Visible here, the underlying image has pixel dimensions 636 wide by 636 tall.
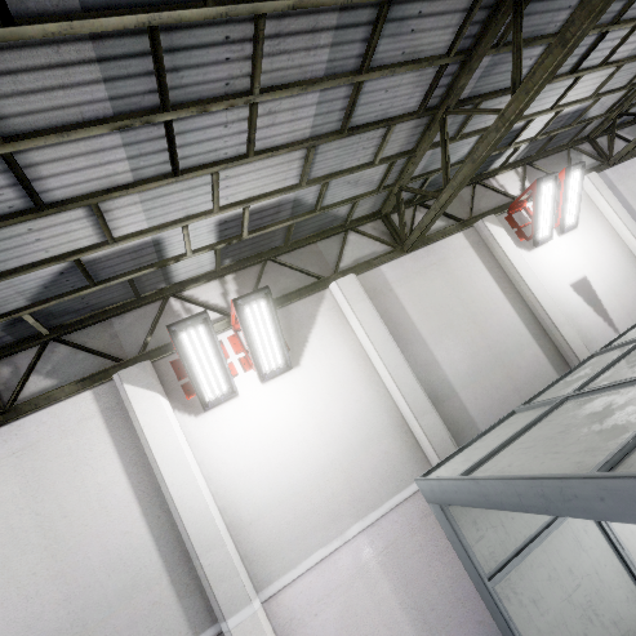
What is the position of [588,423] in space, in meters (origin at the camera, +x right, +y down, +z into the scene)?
(2.66, 1.03, 3.88)

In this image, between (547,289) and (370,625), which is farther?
(547,289)

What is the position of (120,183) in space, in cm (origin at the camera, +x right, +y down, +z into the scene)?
(-220, -151, 481)

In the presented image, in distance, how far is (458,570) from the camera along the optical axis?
22.0 ft

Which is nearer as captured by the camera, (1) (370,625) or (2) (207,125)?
(2) (207,125)

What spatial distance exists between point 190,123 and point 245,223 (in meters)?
2.30

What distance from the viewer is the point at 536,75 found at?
16.2 feet

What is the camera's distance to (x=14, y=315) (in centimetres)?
595

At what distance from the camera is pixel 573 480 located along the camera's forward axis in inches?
114

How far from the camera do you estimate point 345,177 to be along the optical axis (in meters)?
7.07

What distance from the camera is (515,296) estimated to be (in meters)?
8.98

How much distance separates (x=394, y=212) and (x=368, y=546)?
6579 mm

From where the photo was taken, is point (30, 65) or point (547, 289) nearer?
point (30, 65)

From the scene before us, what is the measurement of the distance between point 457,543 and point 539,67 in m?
5.95

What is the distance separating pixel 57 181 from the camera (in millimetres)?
4375

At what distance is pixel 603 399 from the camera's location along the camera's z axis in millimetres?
4343

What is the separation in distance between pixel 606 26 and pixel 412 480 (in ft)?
27.5

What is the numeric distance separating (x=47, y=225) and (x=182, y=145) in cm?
177

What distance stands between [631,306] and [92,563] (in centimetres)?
1192

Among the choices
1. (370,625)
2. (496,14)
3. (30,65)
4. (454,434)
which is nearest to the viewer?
(30,65)

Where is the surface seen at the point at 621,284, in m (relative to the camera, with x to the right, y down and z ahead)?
(7.55, -0.84, 9.78)

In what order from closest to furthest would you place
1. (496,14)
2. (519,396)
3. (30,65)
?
(30,65), (496,14), (519,396)

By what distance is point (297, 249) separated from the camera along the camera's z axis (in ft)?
27.4
